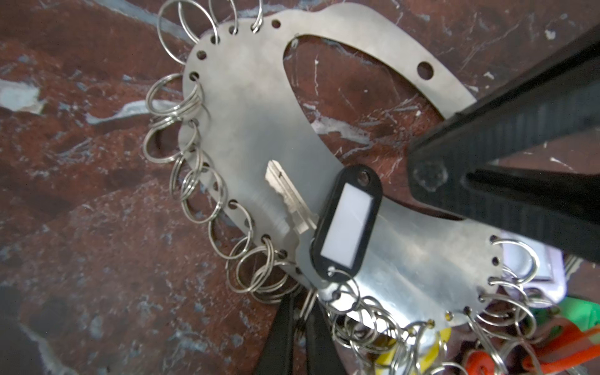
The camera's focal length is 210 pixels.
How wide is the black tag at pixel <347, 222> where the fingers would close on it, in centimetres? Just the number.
2.3
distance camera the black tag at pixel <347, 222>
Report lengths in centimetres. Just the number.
8.9
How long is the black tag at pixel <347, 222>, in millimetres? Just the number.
48
